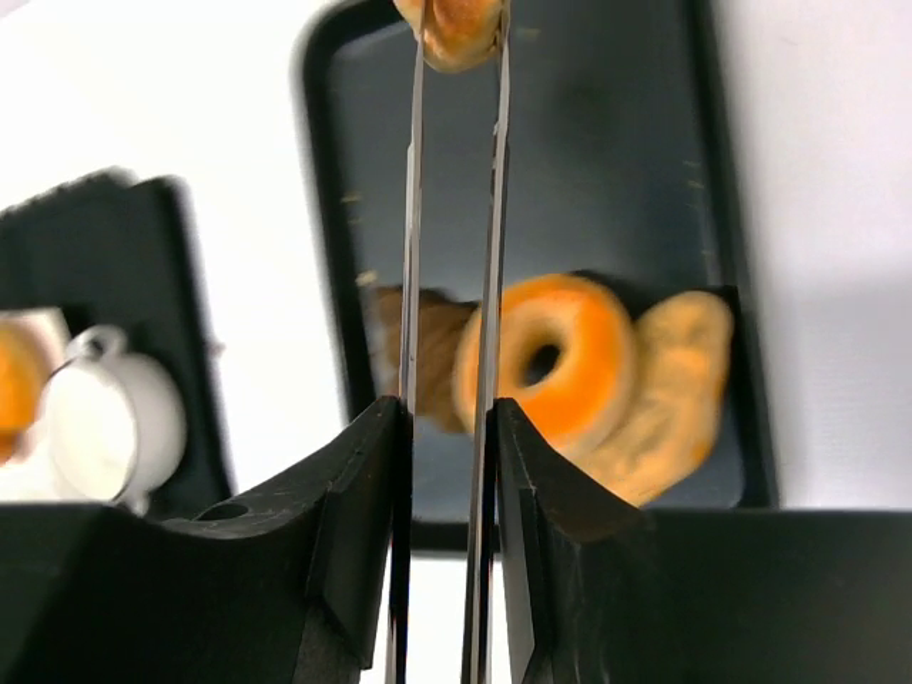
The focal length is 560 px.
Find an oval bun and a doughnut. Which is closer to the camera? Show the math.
Oval bun: at (460, 27), depth ≈ 20.8 cm
Doughnut: at (565, 314), depth ≈ 27.0 cm
Depths: 20.8 < 27.0
Closer to the camera: oval bun
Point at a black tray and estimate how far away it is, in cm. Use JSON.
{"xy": [622, 193], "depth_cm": 30.0}
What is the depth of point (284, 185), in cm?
38.7
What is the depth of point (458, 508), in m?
0.35
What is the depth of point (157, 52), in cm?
42.2
